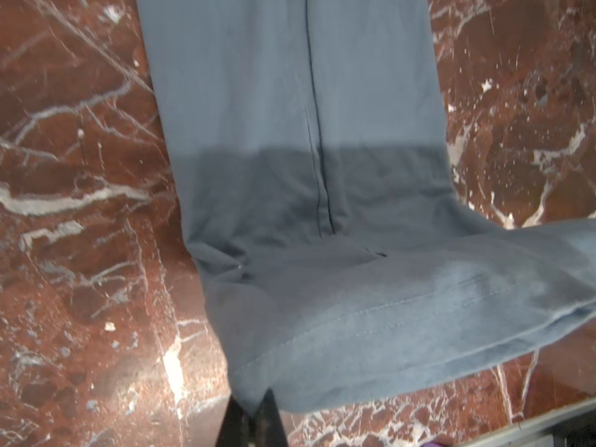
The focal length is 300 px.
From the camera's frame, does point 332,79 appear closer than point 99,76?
No

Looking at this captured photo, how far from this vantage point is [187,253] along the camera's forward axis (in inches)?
8.10

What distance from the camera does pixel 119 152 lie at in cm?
19.0

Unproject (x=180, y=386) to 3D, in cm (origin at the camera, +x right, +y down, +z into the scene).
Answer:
(-8.3, 10.7, 20.1)

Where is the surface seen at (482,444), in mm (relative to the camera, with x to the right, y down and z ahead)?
(170, 194, 311)

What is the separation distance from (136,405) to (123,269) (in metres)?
0.087

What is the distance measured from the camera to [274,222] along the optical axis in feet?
0.728

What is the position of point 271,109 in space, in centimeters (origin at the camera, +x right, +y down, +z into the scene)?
(-2.1, -7.7, 22.4)

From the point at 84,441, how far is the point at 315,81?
0.284 metres

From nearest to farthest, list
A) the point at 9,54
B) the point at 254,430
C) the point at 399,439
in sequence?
the point at 254,430 → the point at 9,54 → the point at 399,439

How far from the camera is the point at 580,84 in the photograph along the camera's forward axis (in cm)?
38.4

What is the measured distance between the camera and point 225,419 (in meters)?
0.075

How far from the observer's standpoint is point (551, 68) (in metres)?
0.366

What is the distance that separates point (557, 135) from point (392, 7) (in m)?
0.227

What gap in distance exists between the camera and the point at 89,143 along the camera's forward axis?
182 mm

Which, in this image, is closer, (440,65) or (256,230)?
(256,230)

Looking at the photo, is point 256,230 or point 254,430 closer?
point 254,430

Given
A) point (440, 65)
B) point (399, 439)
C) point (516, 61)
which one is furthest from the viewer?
point (516, 61)

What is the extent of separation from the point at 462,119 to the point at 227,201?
0.238 meters

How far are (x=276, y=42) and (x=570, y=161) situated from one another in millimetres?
342

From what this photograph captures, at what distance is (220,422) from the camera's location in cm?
21.2

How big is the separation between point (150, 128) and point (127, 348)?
0.140 meters

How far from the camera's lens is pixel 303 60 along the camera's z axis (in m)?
0.238
